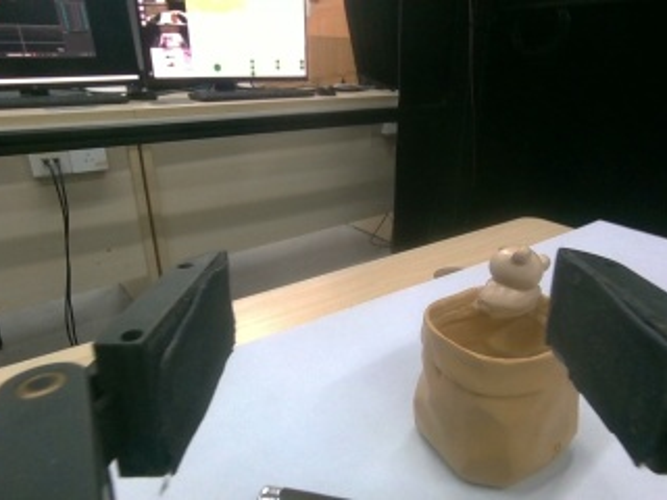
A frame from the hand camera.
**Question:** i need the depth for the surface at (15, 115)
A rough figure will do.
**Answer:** 102 cm

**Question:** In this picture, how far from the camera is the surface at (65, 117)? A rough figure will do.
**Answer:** 107 cm

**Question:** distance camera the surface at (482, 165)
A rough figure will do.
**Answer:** 140 cm

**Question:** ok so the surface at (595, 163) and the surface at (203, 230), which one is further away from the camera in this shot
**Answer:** The surface at (203, 230)

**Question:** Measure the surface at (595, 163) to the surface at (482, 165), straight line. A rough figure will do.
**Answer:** 41 cm

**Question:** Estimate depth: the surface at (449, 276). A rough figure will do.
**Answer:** 44 cm

